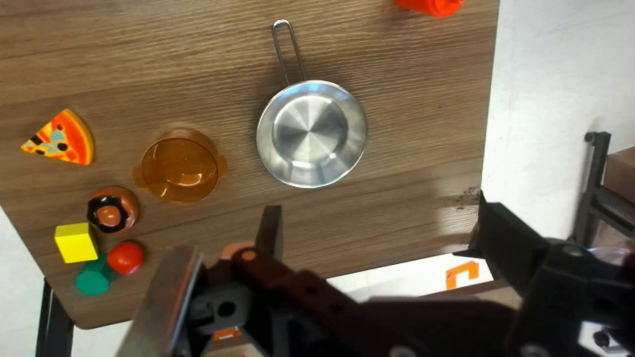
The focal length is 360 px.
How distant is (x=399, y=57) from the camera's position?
1.424 ft

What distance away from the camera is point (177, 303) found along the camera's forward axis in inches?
3.64

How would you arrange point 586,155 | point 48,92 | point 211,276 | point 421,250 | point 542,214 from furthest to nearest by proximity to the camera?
point 542,214, point 586,155, point 421,250, point 48,92, point 211,276

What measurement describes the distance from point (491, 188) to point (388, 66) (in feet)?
3.938

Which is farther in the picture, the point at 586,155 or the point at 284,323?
the point at 586,155

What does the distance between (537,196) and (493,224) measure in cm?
161.1

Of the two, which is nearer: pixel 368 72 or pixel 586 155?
pixel 368 72

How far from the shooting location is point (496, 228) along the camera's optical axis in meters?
0.146

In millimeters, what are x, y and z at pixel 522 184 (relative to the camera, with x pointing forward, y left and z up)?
(1471, -831, -24)

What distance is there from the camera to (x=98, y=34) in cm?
37.5

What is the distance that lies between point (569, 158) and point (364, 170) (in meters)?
1.349

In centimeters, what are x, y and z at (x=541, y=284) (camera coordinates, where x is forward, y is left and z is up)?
(9.3, -5.7, -2.7)

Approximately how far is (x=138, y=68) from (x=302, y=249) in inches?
12.63

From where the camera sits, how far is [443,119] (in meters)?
0.482

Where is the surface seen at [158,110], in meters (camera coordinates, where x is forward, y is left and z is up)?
(0.419, 0.182, 0.078)

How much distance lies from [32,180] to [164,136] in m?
0.169

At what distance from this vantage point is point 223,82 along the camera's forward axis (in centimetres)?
41.6

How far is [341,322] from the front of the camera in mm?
80

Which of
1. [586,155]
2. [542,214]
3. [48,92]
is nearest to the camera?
[48,92]

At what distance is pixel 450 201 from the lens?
1.788 feet

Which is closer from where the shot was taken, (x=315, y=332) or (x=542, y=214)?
(x=315, y=332)

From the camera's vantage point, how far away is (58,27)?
367 mm

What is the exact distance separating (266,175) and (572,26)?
1249 millimetres
